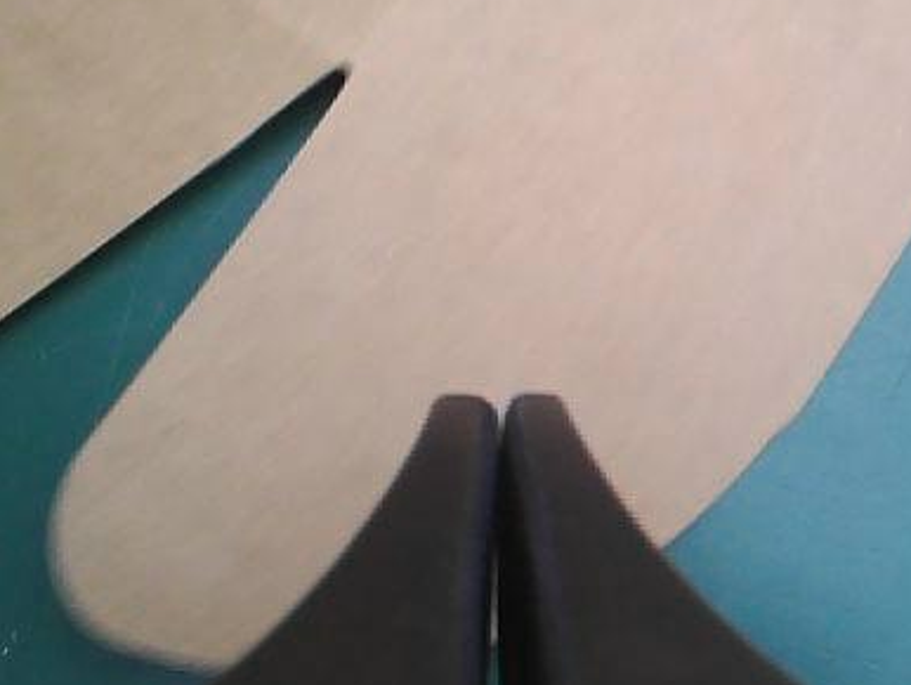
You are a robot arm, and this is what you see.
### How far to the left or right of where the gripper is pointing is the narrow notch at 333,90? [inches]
1.1 inches to the left

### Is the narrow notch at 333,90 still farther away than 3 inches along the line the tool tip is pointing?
yes

